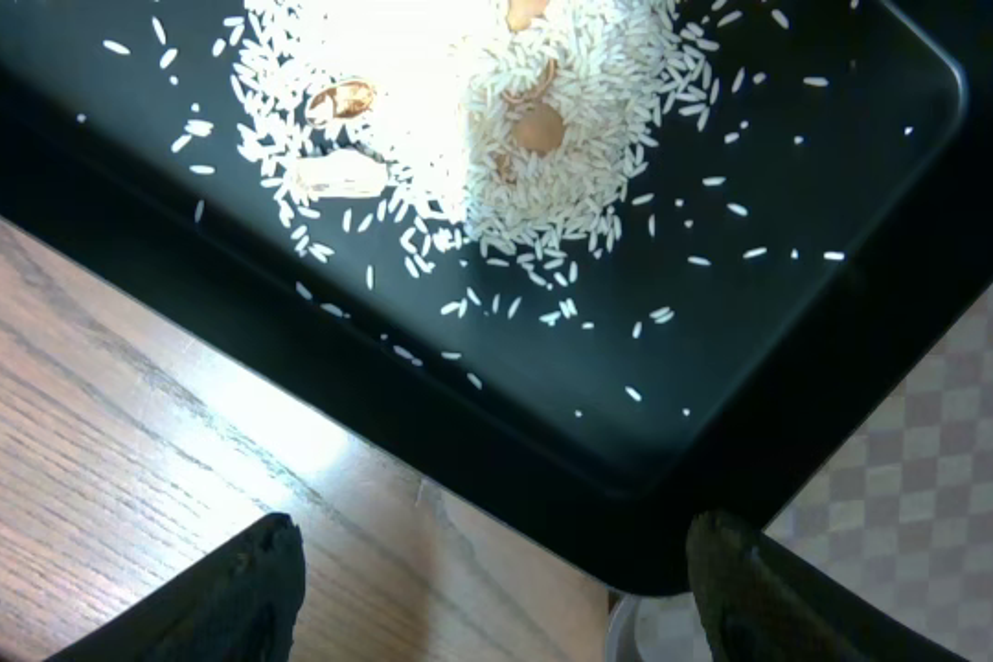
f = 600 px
Operator: How far across, left or right, is the black tray located at (x=931, y=201) from the jaws, in meters? Tell me briefly.
Robot: About 0.13 m right, I think.
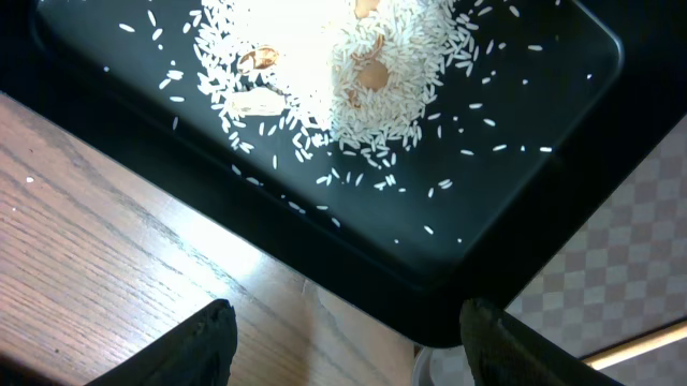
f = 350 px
Operator: How far across, left or right, is the black tray located at (x=530, y=192) from the jaws, in meters? Tell me briefly.
Robot: About 0.10 m right, I think.
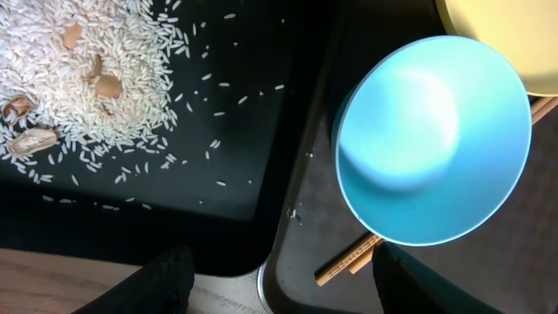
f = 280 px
Operator: How far across, left or right, is the light blue bowl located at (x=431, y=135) from the jaws, in meters? Tell me briefly.
Robot: About 0.11 m right, I think.
